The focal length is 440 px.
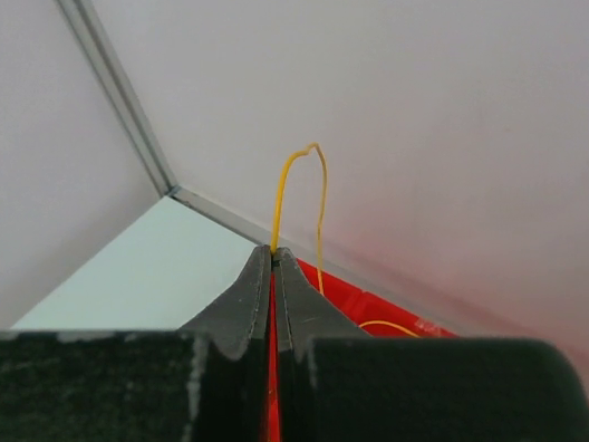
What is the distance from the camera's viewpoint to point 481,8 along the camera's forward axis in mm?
249

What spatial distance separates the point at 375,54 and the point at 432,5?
0.186 feet

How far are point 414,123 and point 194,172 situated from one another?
0.416 m

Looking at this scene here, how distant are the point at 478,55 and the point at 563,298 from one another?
21.6cm

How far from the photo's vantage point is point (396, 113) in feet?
1.114

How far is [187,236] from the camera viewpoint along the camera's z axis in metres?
0.638

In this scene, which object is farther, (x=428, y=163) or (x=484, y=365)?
(x=428, y=163)

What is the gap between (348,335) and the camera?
0.076 m

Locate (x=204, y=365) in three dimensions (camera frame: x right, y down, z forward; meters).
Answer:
(-0.007, 0.012, 0.035)

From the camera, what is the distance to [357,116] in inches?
14.46

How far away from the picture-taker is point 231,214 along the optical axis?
2.189 feet

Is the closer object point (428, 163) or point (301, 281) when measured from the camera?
point (301, 281)

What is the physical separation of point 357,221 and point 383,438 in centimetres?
44.9

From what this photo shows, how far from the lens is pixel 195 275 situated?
1.915 ft

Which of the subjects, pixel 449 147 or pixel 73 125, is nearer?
pixel 449 147

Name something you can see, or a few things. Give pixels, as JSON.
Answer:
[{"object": "thin yellow wire", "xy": [305, 147]}]

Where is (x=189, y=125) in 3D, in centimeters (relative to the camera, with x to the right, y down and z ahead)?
(-14.1, -12.7, 57.4)

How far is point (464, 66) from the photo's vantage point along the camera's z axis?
10.98 inches
